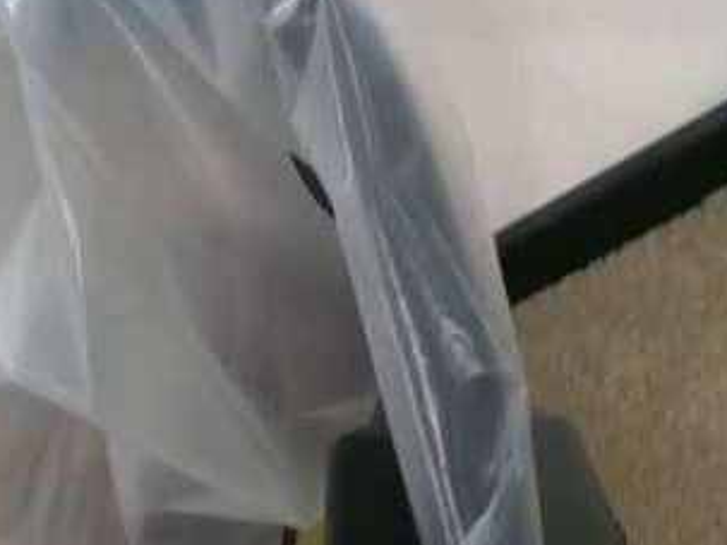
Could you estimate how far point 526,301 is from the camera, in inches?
21.3 in
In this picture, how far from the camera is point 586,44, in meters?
0.452 m
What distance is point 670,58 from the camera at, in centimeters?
46.4 cm
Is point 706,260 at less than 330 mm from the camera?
nope
